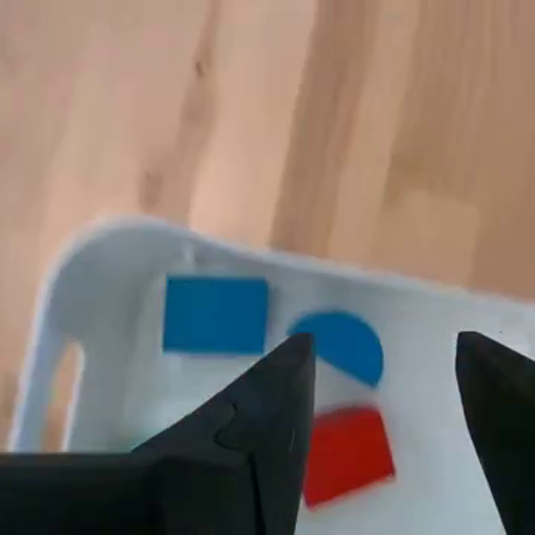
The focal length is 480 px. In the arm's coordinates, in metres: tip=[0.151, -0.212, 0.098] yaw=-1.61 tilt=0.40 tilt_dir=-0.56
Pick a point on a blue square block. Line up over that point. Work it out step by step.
Blue square block: pixel (216, 315)
Going straight down, the gripper lands at: (311, 315)
Offset right in the picture ≈ -0.040 m
Offset up in the picture ≈ 0.002 m
Picture right, in the arm's axes = (cos(yaw), sin(yaw)) = (cos(-1.61), sin(-1.61)) = (-0.039, -0.999)
Picture up, in the arm's axes = (-sin(yaw), cos(yaw)) = (0.999, -0.039)
Move = offset right · picture right + offset up · picture up = -0.040 · (-0.039, -0.999) + 0.002 · (0.999, -0.039) = (0.004, 0.040) m
Target = tip + move = (0.151, -0.212) + (0.004, 0.040) = (0.155, -0.172) m
Length of the move = √(0.004² + 0.040²) = 0.040 m
Lined up already (within 0.02 m)? 0.040 ≥ 0.02, so no
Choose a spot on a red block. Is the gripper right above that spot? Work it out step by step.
Red block: pixel (348, 455)
Going straight down, the gripper lands at: (311, 315)
Offset right in the picture ≈ 0.013 m
Offset up in the picture ≈ -0.058 m
Picture right, in the arm's axes = (cos(yaw), sin(yaw)) = (cos(-1.61), sin(-1.61)) = (-0.039, -0.999)
Picture up, in the arm's axes = (-sin(yaw), cos(yaw)) = (0.999, -0.039)
Move = offset right · picture right + offset up · picture up = 0.013 · (-0.039, -0.999) + (-0.058) · (0.999, -0.039) = (-0.058, -0.011) m
Target = tip + move = (0.151, -0.212) + (-0.058, -0.011) = (0.093, -0.223) m
Length of the move = √((-0.058)² + (-0.011)²) = 0.059 m
Lined up (within 0.02 m)? 0.059 ≥ 0.02, so no
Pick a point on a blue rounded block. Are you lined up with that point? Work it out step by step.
Blue rounded block: pixel (345, 342)
Going straight down, the gripper lands at: (311, 315)
Offset right in the picture ≈ 0.015 m
Offset up in the picture ≈ -0.012 m
Picture right, in the arm's axes = (cos(yaw), sin(yaw)) = (cos(-1.61), sin(-1.61)) = (-0.039, -0.999)
Picture up, in the arm's axes = (-sin(yaw), cos(yaw)) = (0.999, -0.039)
Move = offset right · picture right + offset up · picture up = 0.015 · (-0.039, -0.999) + (-0.012) · (0.999, -0.039) = (-0.013, -0.015) m
Target = tip + move = (0.151, -0.212) + (-0.013, -0.015) = (0.138, -0.227) m
Length of the move = √((-0.013)² + (-0.015)²) = 0.01985 m
Lined up (within 0.02 m)? 0.01985 < 0.02, so yes
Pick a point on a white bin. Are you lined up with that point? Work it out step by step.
White bin: pixel (125, 254)
Going straight down, the gripper lands at: (311, 315)
Offset right in the picture ≈ -0.066 m
Offset up in the picture ≈ 0.025 m
Picture right, in the arm's axes = (cos(yaw), sin(yaw)) = (cos(-1.61), sin(-1.61)) = (-0.039, -0.999)
Picture up, in the arm's axes = (-sin(yaw), cos(yaw)) = (0.999, -0.039)
Move = offset right · picture right + offset up · picture up = -0.066 · (-0.039, -0.999) + 0.025 · (0.999, -0.039) = (0.028, 0.065) m
Target = tip + move = (0.151, -0.212) + (0.028, 0.065) = (0.179, -0.147) m
Length of the move = √(0.028² + 0.065²) = 0.071 m
Lined up (within 0.02 m)? 0.071 ≥ 0.02, so no
